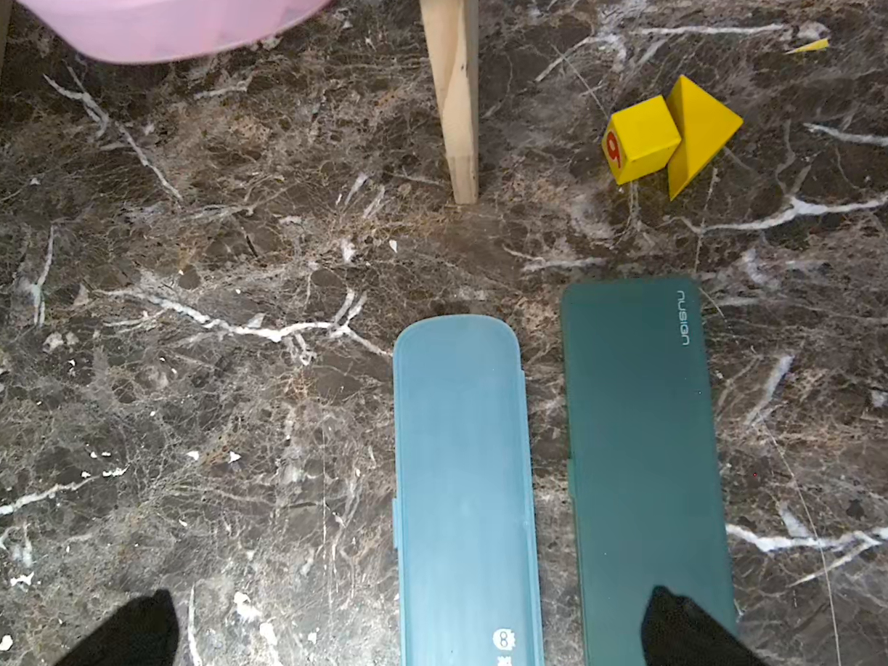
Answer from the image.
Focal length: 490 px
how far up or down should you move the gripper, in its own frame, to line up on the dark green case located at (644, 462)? Down 7.8 cm.
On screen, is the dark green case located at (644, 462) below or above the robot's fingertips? Above.
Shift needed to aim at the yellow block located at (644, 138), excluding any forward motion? Right 13.1 cm and up 5.9 cm.
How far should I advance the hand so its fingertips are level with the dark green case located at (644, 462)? Roughly 13.6 cm.
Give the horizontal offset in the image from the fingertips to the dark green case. Right 12.2 cm.
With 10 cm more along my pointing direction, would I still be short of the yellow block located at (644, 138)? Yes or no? Yes.
